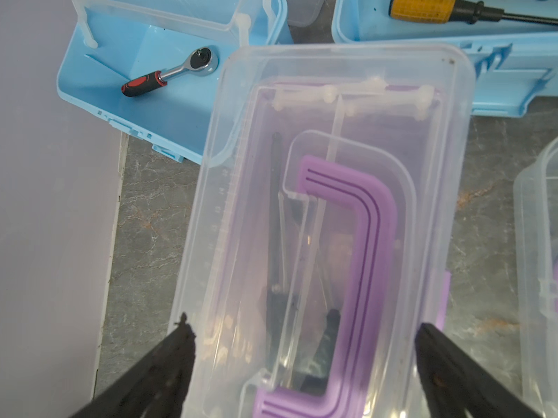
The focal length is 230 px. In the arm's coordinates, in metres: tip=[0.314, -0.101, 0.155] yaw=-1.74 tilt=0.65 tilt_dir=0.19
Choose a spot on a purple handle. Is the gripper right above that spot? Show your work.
Purple handle: at (348, 401)
Where the gripper would land: (335, 279)
Gap right in the picture: about 0.019 m
Gap up in the picture: about -0.032 m
Picture right, in the arm's axes = (cos(yaw), sin(yaw)) = (cos(-1.74), sin(-1.74)) = (-0.168, -0.986)
Picture up, in the arm's axes = (-sin(yaw), cos(yaw)) = (0.986, -0.168)
Move = gap right * picture right + gap up * picture up = 0.019 * (-0.168, -0.986) + (-0.032) * (0.986, -0.168) = (-0.035, -0.013) m
Goal = tip + move = (0.314, -0.101) + (-0.035, -0.013) = (0.279, -0.114) m
Distance to move = sqrt((-0.035)^2 + (-0.013)^2) = 0.037 m
Lined up (within 0.02 m)? 0.037 >= 0.02, so no
